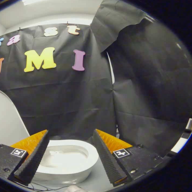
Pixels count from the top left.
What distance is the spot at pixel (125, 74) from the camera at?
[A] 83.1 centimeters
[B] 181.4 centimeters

[A]

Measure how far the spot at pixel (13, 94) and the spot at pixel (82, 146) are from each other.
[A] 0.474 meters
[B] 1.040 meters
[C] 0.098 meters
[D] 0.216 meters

[B]

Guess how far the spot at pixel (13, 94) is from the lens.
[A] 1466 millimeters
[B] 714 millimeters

[B]

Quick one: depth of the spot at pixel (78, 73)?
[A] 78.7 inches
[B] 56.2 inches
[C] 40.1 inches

[C]

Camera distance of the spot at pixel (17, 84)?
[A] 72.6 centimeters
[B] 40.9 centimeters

[A]

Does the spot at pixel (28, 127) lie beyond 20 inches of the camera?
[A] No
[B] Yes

[B]

